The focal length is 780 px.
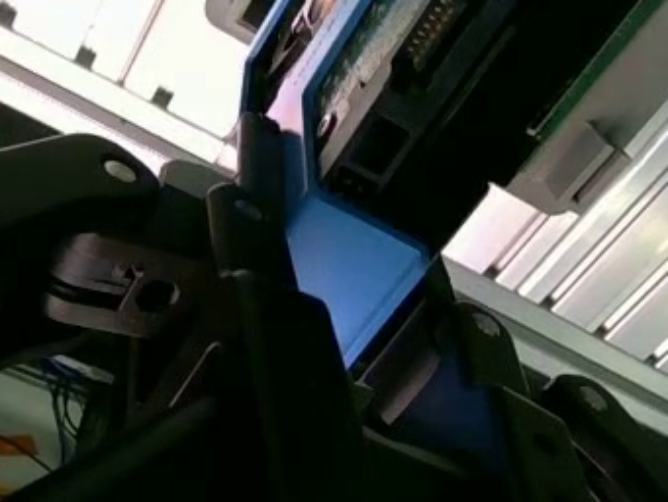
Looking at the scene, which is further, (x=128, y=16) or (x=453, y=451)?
(x=128, y=16)

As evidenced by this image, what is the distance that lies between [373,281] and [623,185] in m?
0.305

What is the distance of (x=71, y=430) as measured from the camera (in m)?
1.364

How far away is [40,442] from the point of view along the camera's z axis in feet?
4.684

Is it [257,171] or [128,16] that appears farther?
[128,16]

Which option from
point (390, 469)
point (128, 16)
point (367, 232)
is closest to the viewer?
point (390, 469)

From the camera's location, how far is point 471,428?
10.4 centimetres

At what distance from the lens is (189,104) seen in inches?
14.66

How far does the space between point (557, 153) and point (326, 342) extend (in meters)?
0.315

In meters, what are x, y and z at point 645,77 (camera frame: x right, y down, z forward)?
(0.142, -0.080, 0.369)

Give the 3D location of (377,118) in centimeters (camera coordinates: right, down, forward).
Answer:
(0.7, -2.2, 13.0)

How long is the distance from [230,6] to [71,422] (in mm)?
1187

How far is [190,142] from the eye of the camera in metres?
0.383

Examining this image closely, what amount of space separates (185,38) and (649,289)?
284 mm

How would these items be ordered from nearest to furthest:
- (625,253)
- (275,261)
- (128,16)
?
1. (275,261)
2. (128,16)
3. (625,253)

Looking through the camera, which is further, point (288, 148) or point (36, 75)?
point (36, 75)

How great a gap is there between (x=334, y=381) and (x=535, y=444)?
2.8 centimetres

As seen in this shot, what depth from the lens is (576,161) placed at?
0.374 meters

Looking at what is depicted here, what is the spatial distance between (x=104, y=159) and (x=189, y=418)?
45 mm

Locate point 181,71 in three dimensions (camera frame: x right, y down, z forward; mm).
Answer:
(-73, -85, 363)

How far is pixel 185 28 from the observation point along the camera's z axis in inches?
13.90

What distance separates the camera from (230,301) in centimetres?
9.4

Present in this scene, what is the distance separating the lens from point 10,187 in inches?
3.72
